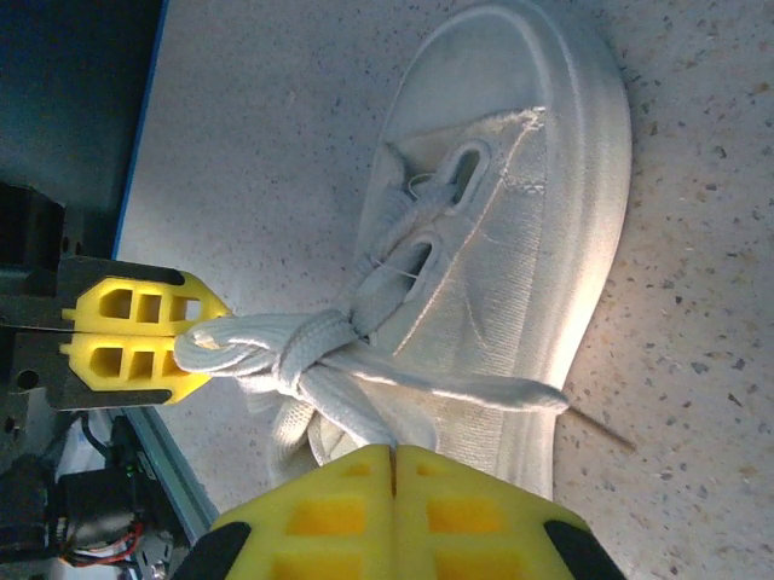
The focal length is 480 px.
Is advancing the gripper 2.1 in too little to take its fingertips up to the shoe? Answer in JSON.
=> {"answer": true}
In this frame, does nudging the knot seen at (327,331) right put more distance between it and the gripper? Answer in JSON.
=> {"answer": false}
For lining up with the shoe, which lateral direction is correct for the gripper? Answer in JSON.
=> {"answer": "right"}
In the image, going from the shoe to the knot, is the direction up or down? Answer in JSON.
=> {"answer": "down"}
